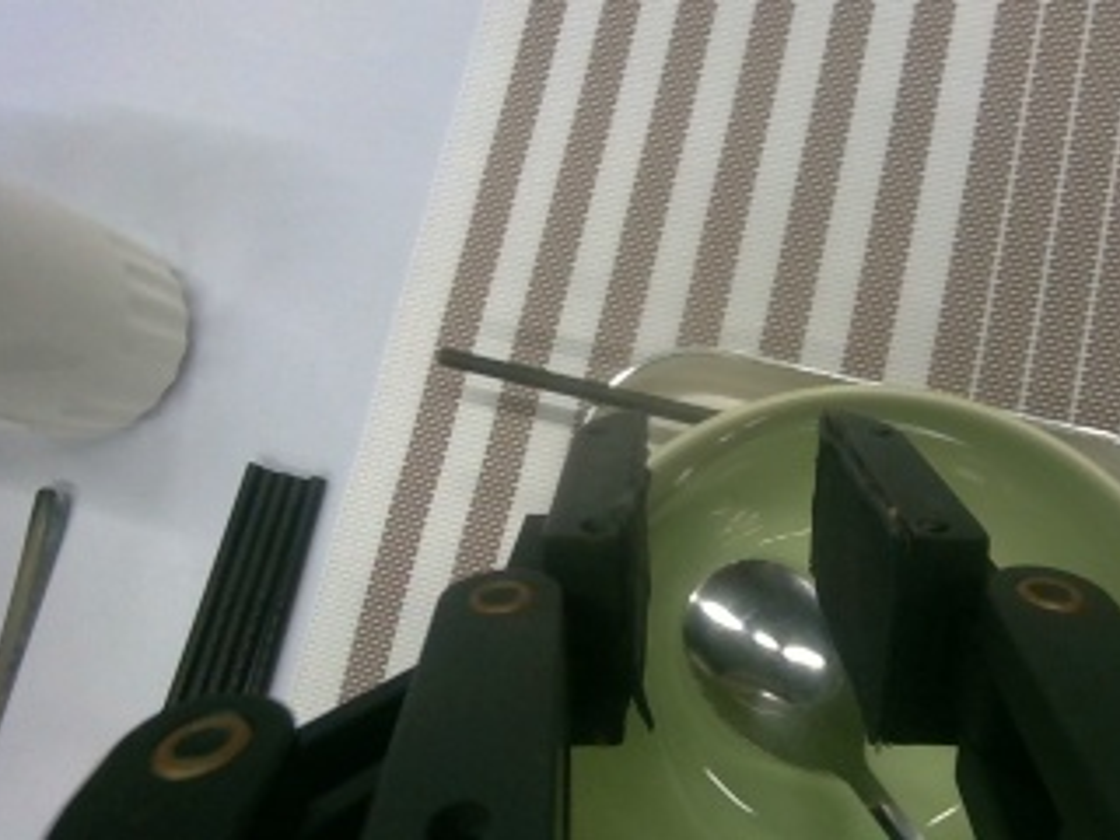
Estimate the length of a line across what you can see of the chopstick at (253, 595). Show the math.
Real size ~ 2.3 cm
Edge pixels: (211, 581), (287, 607)
Size in the image = sqrt((287 - 211)**2 + (607 - 581)**2) = 80 px
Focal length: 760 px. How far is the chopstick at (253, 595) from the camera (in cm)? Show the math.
Distance = focal length * real size / size in the image = 760 * 2.3 / 80 = 21.8 cm
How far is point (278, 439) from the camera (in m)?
0.220
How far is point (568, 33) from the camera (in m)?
0.227
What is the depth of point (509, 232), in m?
0.221
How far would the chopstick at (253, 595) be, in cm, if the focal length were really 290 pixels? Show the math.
Distance = focal length * real size / size in the image = 290 * 2.3 / 80 = 8.3 cm
